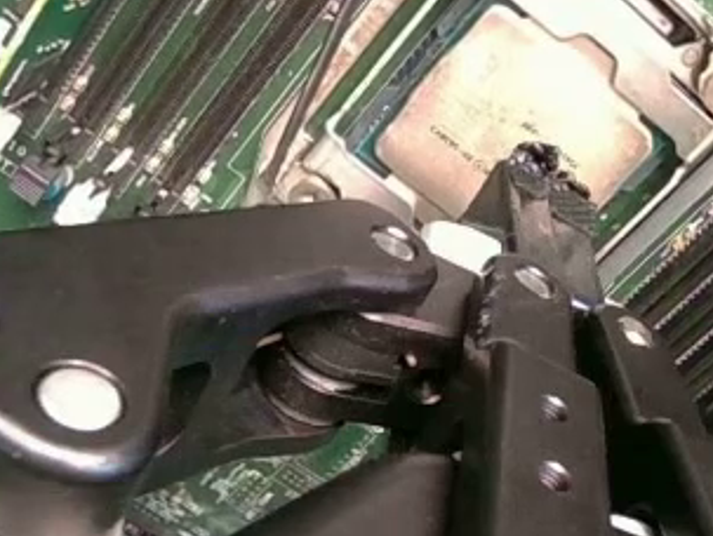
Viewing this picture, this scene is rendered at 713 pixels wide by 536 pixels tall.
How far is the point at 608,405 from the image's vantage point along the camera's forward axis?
109 millimetres

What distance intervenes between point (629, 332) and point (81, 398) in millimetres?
79

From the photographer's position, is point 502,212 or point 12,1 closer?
point 502,212

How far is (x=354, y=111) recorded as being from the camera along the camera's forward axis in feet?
0.603

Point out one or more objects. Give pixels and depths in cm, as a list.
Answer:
- cpu (523, 111): 17.3 cm

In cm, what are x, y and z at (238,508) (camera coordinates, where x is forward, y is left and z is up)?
(23.9, 2.9, -6.1)

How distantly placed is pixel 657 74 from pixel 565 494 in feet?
0.354

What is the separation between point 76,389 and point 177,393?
0.027 m

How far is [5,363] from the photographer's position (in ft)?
0.235

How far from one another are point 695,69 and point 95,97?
0.381ft

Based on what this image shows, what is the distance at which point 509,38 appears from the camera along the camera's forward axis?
6.59 inches

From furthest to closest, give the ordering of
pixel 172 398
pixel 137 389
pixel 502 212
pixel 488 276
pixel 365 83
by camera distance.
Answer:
pixel 365 83 > pixel 502 212 > pixel 488 276 > pixel 172 398 > pixel 137 389

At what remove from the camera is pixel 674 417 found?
107 millimetres

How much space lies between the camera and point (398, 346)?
115mm

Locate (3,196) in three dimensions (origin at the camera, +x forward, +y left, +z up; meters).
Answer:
(0.206, 0.074, 0.015)

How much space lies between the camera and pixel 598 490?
0.085 m

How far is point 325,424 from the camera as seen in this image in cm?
11.6

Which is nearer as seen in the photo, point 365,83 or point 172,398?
point 172,398
